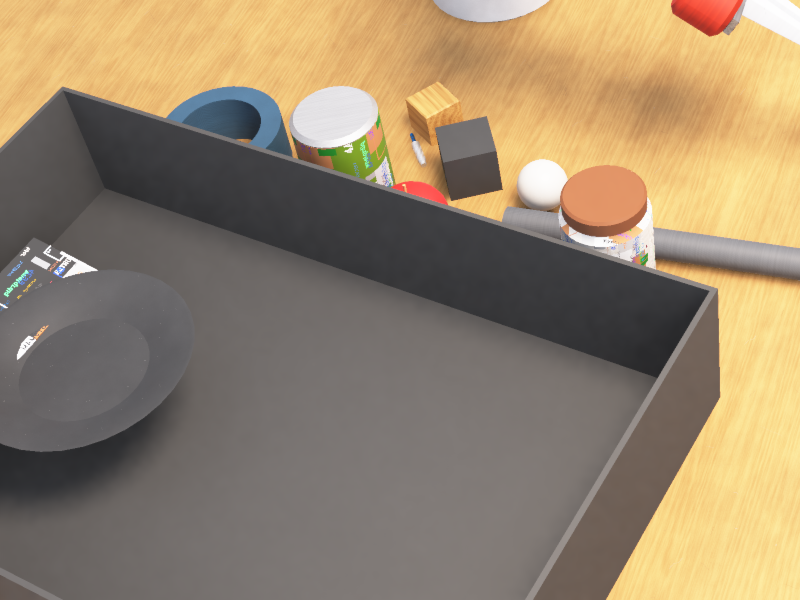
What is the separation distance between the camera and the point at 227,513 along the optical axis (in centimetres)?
113.4

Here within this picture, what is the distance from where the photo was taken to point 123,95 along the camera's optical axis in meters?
1.491

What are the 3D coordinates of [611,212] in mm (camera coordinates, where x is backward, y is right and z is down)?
(-1086, 149, -62)

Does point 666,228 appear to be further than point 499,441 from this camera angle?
Yes

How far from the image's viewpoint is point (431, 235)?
1175 millimetres

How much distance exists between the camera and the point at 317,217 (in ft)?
4.078

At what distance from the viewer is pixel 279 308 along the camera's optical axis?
1.263m

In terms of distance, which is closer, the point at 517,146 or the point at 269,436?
the point at 269,436

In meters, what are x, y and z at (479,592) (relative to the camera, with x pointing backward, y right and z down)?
(-1.054, 0.054, 0.200)

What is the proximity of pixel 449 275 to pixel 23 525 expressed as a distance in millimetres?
376

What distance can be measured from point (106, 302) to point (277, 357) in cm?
14.1

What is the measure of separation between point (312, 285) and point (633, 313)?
29.3 cm

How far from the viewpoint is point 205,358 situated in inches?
48.82

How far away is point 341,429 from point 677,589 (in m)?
0.284

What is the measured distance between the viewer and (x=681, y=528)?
1.065m

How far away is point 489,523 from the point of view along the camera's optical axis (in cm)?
109.0

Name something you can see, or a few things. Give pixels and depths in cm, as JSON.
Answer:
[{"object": "block", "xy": [469, 158], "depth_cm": 128.5}, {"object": "plate", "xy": [90, 358], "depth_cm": 117.6}]

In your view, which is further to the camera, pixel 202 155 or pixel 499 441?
pixel 202 155
